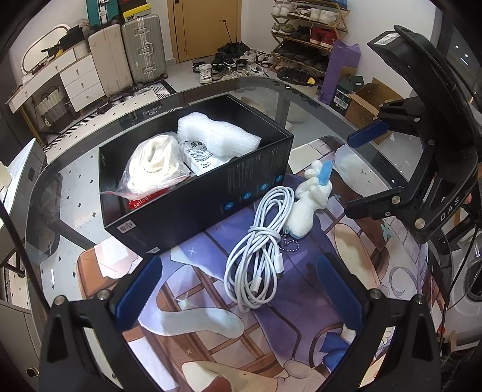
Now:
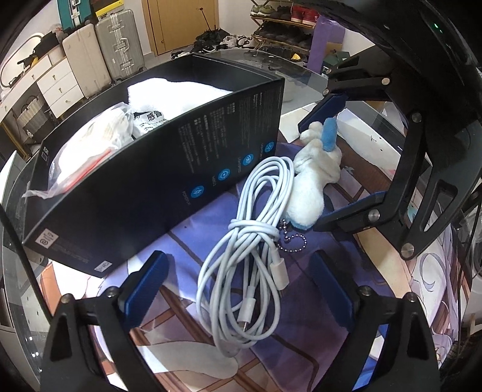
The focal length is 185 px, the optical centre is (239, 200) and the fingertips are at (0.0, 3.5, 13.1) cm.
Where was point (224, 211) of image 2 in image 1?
[244, 220]
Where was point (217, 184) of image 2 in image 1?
[241, 202]
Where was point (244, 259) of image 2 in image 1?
[256, 251]
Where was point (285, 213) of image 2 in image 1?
[286, 226]
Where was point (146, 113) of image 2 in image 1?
[190, 141]
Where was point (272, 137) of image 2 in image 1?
[282, 172]
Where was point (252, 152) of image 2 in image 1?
[267, 182]
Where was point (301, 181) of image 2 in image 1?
[299, 206]
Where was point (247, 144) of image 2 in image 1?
[265, 177]
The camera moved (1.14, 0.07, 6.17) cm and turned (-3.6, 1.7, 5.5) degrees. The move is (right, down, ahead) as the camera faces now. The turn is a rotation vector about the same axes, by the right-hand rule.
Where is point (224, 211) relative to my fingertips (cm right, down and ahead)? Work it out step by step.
In image 1: (244, 220)
Lens distortion: small
Without the rotation = (244, 220) rotated by (3.6, -1.7, -5.5) degrees = (240, 208)
Disparity in x = 240 − 224 = 16 px
Pixels from centre = 240 − 239 = 1 px
Depth = (focal length × move right − pixels from centre × move ahead) / disparity = (185 × 1.14 − 1 × 6.17) / 16 = (210.9 − 6.17) / 16 = 204.73 / 16 = 12.8 cm
Right of the camera = (x − centre x) × depth / focal length = (224 − 239) × 12.8 / 185 = -1.0 cm
Down from the camera = (y − centre y) × depth / focal length = (211 − 200) × 12.8 / 185 = 0.8 cm
Offset = (right, down, depth) − fingertips = (-1.0, 0.8, 12.8) − (0.0, 3.5, 13.1) = (-1.0, -2.7, -0.3) cm
Would the fingertips close on that exact spot? no
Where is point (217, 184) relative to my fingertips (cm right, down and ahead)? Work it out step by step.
In image 1: (241, 202)
Lens distortion: small
Without the rotation = (241, 202) rotated by (3.6, -1.7, -5.5) degrees = (235, 190)
Disparity in x = 235 − 217 = 18 px
Pixels from centre = 235 − 239 = -4 px
Depth = (focal length × move right − pixels from centre × move ahead) / disparity = (185 × 1.14 − (-4) × 6.17) / 18 = (210.9 − (-24.68)) / 18 = 235.58 / 18 = 13.1 cm
Right of the camera = (x − centre x) × depth / focal length = (217 − 239) × 13.1 / 185 = -1.6 cm
Down from the camera = (y − centre y) × depth / focal length = (184 − 200) × 13.1 / 185 = -1.1 cm
Offset = (right, down, depth) − fingertips = (-1.6, -1.1, 13.1) − (0.0, 3.5, 13.1) = (-1.6, -4.6, 0.0) cm
Would the fingertips close on that exact spot? no
